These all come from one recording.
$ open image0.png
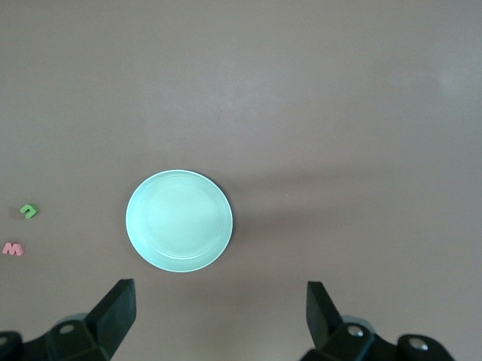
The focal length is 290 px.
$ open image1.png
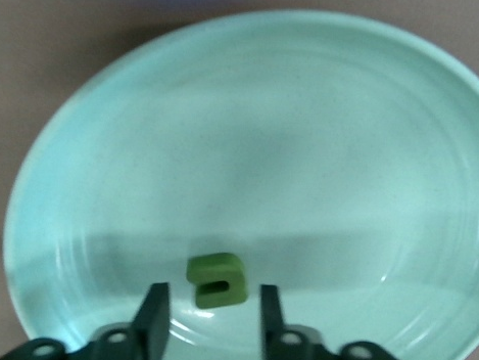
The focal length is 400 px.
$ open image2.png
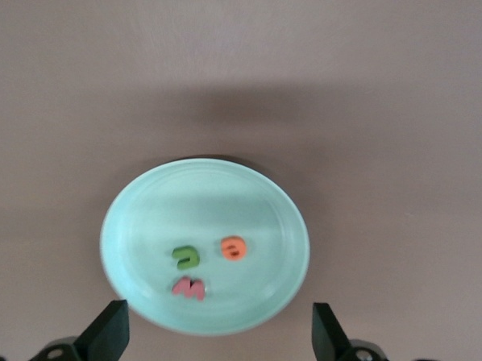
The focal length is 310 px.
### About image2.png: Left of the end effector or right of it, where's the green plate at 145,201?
Left, as far as I can tell.

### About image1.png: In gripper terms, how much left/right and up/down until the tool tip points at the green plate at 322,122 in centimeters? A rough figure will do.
4 cm right and 8 cm up, roughly.

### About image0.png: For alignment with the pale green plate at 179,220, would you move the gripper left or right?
Left, no doubt.

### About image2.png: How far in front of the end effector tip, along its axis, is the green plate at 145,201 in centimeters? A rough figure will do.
Roughly 14 cm.

